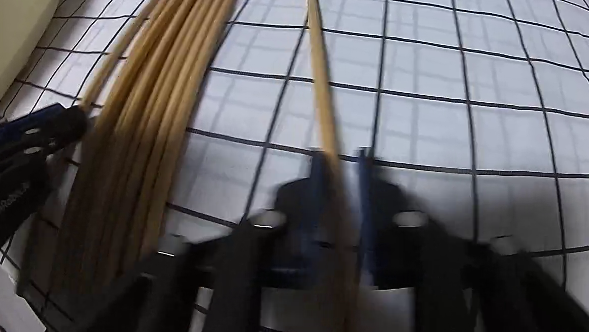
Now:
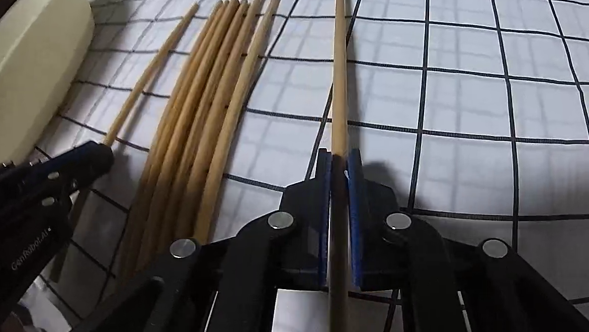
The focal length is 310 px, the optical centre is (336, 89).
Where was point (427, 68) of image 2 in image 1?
[386, 37]
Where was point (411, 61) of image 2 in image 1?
[371, 31]
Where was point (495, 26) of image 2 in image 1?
[451, 6]
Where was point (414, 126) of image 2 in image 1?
[374, 86]
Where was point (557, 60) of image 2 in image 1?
[509, 39]
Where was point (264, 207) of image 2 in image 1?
[229, 159]
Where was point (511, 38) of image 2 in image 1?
[466, 17]
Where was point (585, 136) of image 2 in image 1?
[537, 104]
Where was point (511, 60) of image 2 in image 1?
[465, 35]
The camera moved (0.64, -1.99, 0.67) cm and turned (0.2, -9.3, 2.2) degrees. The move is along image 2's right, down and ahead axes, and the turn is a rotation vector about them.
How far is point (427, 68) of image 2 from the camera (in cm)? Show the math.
Same point in image 1: (386, 37)
Lens distortion: small
With the camera's turn undone = (386, 37) rotated by (-0.2, 9.3, -2.2) degrees = (437, 33)
Parallax in y = 33 - 68 = -35 px
Pixels from centre = 33 - 89 = -56 px
Depth = (focal length * move down - pixels from centre * move ahead) / parallax = (310 * (-1.99) - (-56) * 0.67) / (-35) = (-616.9 - (-37.52)) / (-35) = -579.38 / (-35) = 16.6 cm
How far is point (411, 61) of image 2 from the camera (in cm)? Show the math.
Same point in image 1: (371, 31)
Lens distortion: small
With the camera's turn undone = (371, 31) rotated by (-0.2, 9.3, -2.2) degrees = (421, 28)
Parallax in y = 28 - 61 = -33 px
Pixels from centre = 28 - 89 = -61 px
Depth = (focal length * move down - pixels from centre * move ahead) / parallax = (310 * (-1.99) - (-61) * 0.67) / (-33) = (-616.9 - (-40.87)) / (-33) = -576.03 / (-33) = 17.5 cm
